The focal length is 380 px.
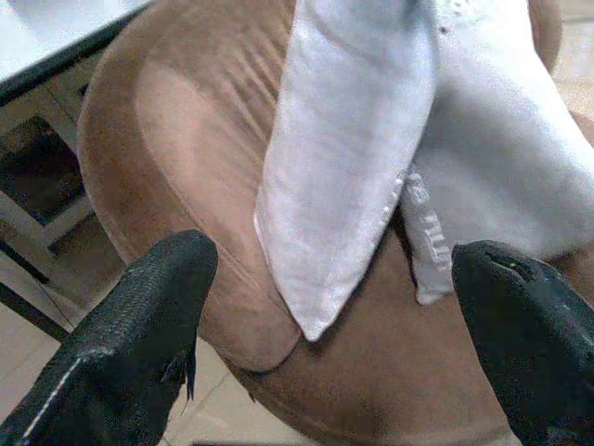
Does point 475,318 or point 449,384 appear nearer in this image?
point 475,318

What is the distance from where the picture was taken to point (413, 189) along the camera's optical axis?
475mm

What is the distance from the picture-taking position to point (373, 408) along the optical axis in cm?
46.5

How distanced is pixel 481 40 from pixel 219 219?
1.229 feet

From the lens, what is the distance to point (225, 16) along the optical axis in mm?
581

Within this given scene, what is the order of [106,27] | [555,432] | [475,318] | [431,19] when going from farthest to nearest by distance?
[106,27]
[431,19]
[475,318]
[555,432]

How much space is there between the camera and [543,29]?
2.142ft

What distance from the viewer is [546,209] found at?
1.361 ft

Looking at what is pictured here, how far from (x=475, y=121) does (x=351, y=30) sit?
0.653 ft

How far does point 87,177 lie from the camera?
0.450 m

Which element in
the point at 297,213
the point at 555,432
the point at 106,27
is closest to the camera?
the point at 555,432

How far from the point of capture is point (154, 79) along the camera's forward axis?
506 mm

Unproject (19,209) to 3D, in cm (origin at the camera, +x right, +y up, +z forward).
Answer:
(-86.6, 4.2, 116.1)

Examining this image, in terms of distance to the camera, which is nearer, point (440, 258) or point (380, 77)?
point (380, 77)

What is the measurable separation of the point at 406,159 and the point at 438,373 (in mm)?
271

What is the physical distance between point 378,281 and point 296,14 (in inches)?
14.00

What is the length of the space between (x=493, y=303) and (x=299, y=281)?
1.103 feet

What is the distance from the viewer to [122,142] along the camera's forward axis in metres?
0.447

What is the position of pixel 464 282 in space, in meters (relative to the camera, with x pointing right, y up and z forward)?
(0.042, -0.015, 0.096)

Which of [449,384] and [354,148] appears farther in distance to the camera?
[449,384]

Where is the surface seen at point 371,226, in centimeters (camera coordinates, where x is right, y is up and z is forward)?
(7.3, -0.3, 39.0)

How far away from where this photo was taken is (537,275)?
0.243ft

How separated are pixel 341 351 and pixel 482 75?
1.249 feet
